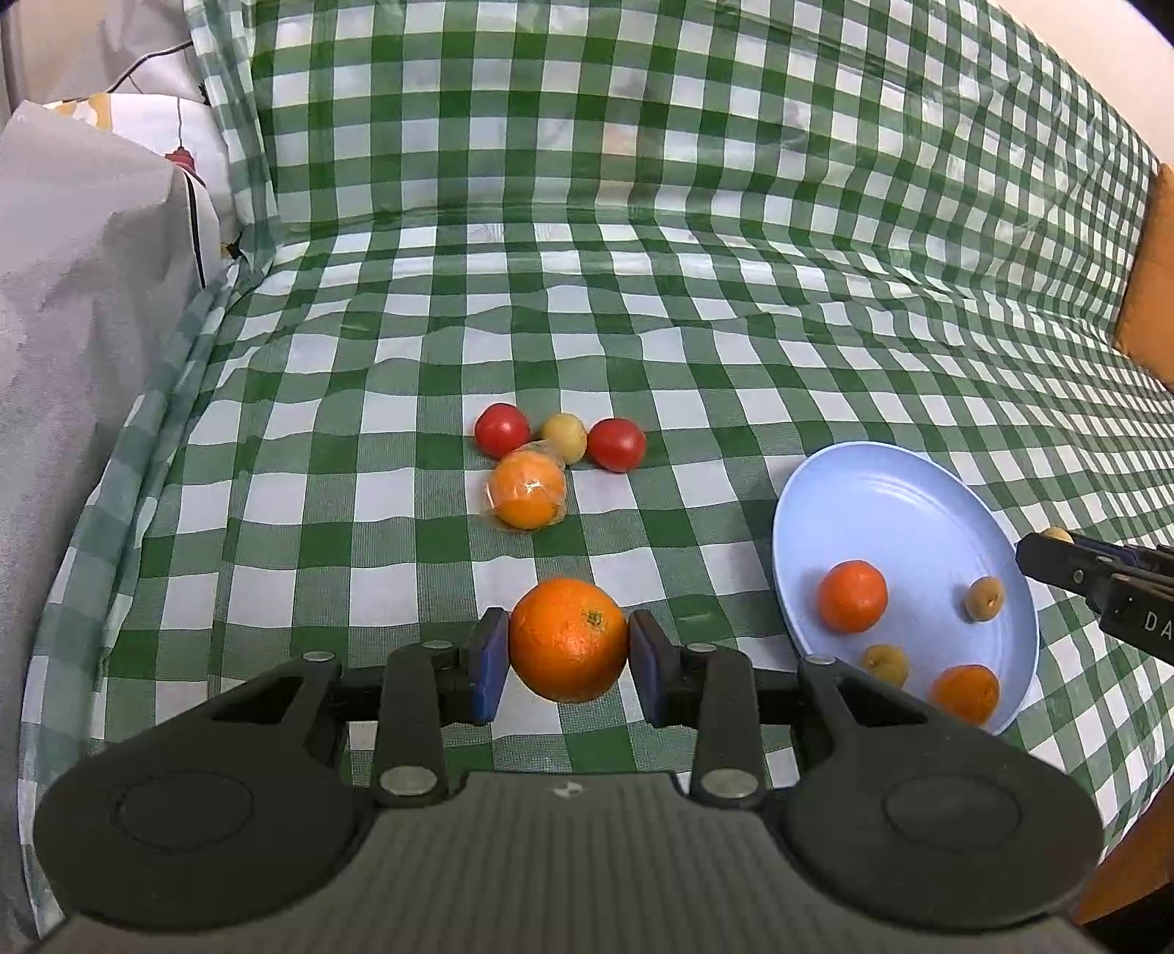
Q: How broad is the large orange at pixel (527, 485) (centimeters)? Format: JSON
A: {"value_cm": 3.9}
Q: How long would a straight line from the checked cloth at pixel (764, 233) to the light blue plate at pixel (882, 505) be (centimeters)? Format: JSON
A: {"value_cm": 35.3}
Q: depth from camera for the light blue plate
Answer in centimeters. Format: JSON
A: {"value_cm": 31.1}
Q: Next, the distance between the yellow fruit at pixel (564, 432) and the large orange at pixel (527, 485). Answer in centimeters. Format: JSON
A: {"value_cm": 5.6}
Q: How far away does the large orange at pixel (527, 485) sit from the point where this was shot (centimeters)? Format: JSON
A: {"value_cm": 26.2}
